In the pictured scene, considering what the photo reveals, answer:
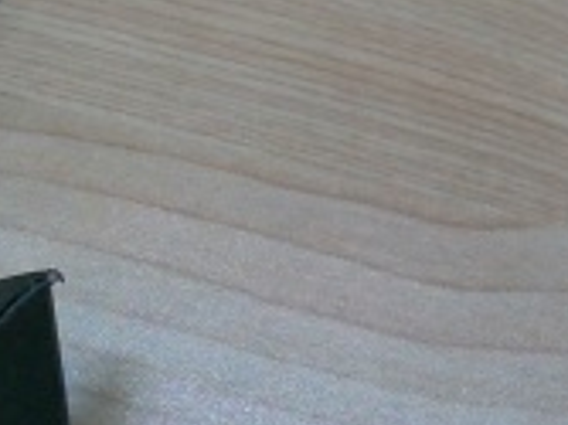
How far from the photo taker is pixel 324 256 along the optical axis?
10.8 centimetres

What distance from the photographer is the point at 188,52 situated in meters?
0.129

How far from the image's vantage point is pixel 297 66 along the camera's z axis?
0.413 ft

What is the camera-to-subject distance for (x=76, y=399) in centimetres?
10.1

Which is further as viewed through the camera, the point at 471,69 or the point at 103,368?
the point at 471,69

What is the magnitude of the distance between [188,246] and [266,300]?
15 mm

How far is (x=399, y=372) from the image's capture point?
0.099 m

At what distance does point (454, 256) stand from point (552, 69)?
0.040 meters

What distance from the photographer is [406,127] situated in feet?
0.388

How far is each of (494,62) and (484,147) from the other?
1.8 cm

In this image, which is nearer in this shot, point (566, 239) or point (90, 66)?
point (566, 239)

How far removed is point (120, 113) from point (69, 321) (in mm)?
36

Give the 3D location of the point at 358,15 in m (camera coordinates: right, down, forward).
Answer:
(0.013, -0.034, 0.131)

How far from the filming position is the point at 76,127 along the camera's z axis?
12.3cm

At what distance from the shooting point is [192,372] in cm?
10.1

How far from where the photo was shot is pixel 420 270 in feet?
0.347

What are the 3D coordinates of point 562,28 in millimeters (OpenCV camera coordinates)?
(48, -32, 126)

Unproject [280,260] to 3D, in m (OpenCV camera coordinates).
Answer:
(0.000, 0.007, 0.108)
